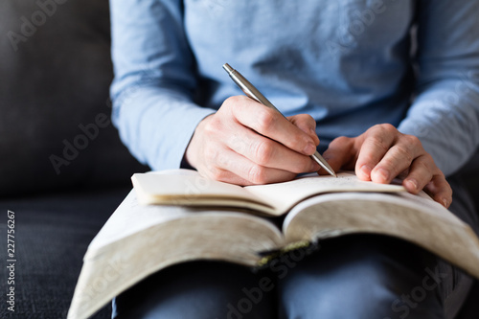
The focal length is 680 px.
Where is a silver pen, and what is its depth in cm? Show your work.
Location: (267, 103)
Edge pixels: (224, 64), (336, 176)
Size in the image = √((336 - 224)² + (176 - 64)²) = 158 px
Actual size ≈ 12.8 cm
Depth = focal length · actual size / size in the image = 680 · 12.8 / 158 = 55.1 cm
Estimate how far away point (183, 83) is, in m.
0.770
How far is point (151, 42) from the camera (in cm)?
72.8
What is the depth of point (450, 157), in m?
0.670
